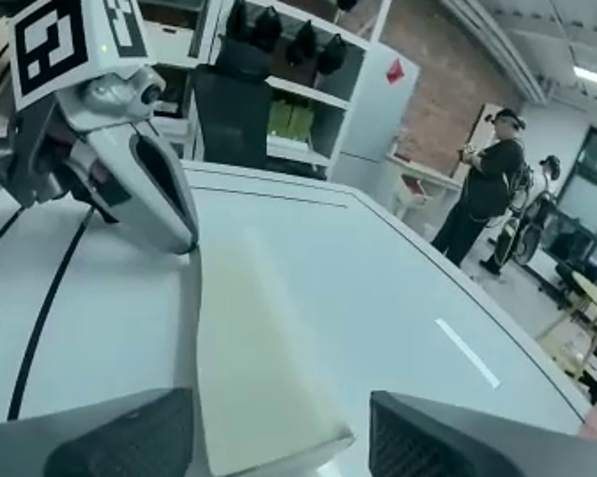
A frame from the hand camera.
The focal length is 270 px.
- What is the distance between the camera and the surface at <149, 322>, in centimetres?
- About 14.6 cm
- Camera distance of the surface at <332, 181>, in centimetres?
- About 214.8 cm
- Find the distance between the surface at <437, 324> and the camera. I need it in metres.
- About 0.237 m
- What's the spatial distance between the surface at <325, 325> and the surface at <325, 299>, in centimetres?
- About 3.1 cm
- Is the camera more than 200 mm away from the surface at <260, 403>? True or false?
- False
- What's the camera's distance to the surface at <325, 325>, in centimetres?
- About 19.4 cm
